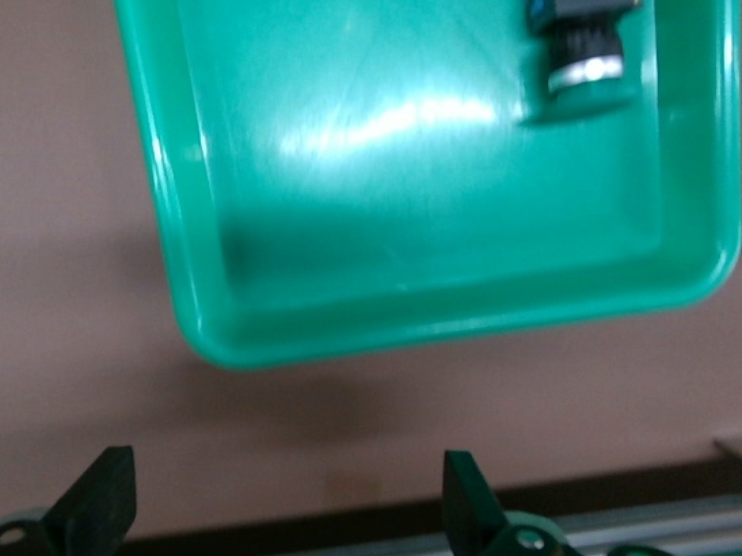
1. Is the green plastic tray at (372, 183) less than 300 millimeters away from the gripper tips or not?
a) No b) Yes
b) Yes
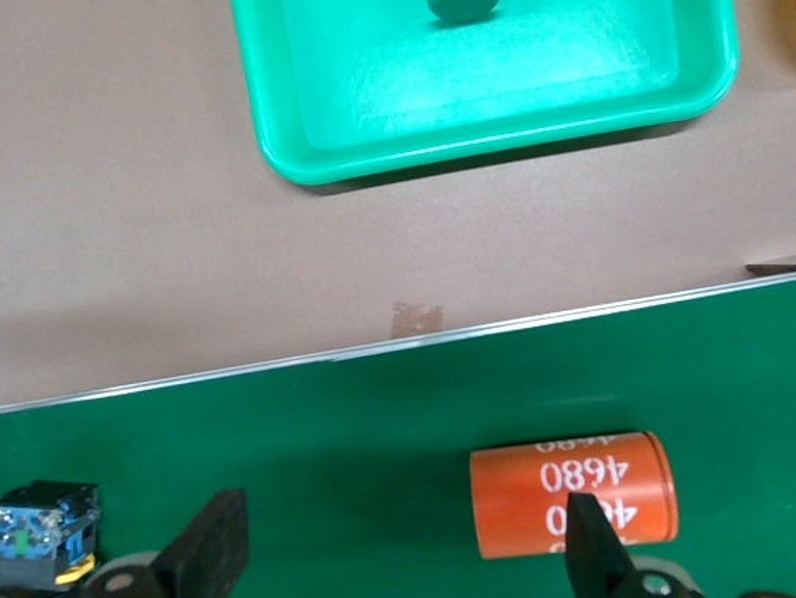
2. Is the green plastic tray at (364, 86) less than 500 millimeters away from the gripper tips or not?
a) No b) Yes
b) Yes
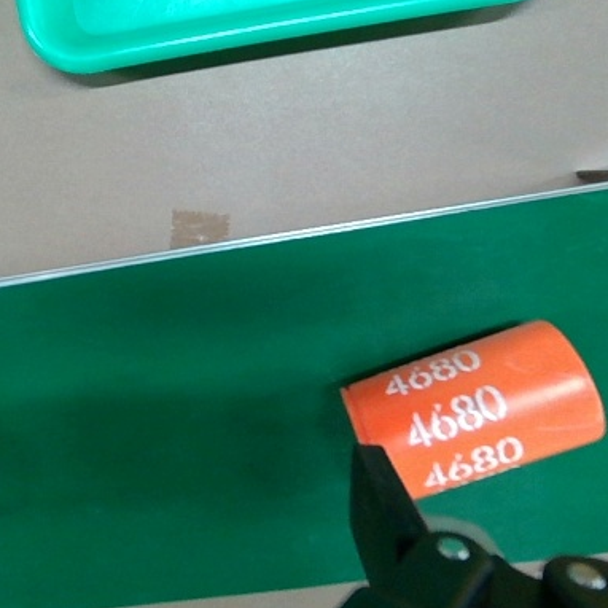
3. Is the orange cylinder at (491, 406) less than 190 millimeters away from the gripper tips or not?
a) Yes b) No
a) Yes
